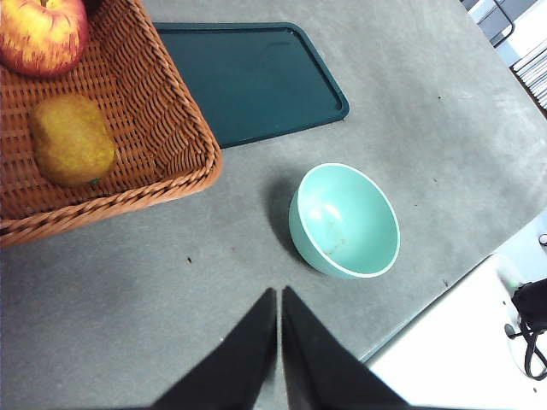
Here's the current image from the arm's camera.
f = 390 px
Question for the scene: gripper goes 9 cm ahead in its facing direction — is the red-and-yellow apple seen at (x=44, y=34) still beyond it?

Yep

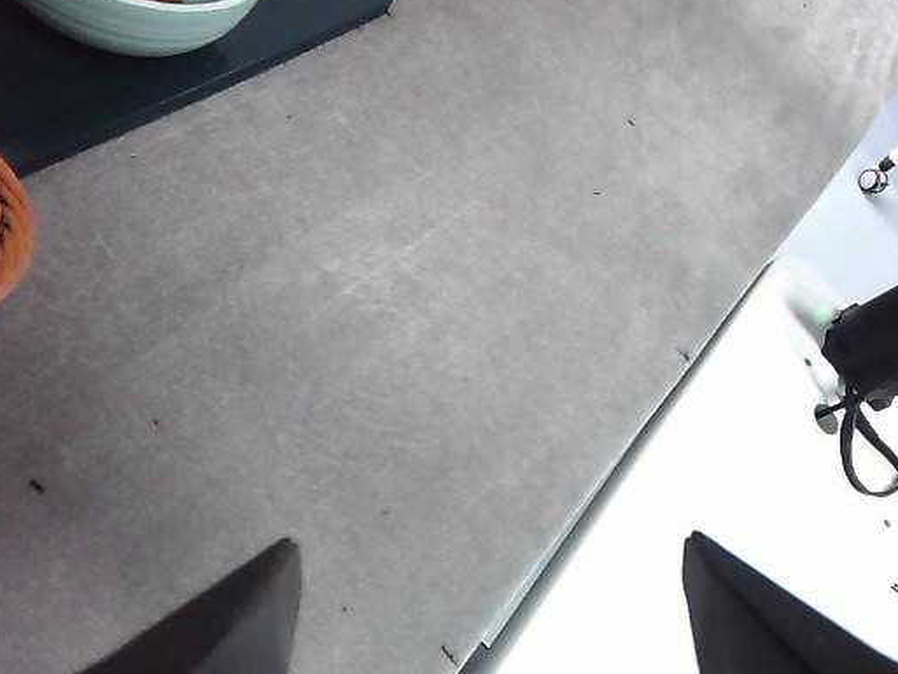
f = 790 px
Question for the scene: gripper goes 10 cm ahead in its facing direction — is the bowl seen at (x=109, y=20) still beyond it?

Yep

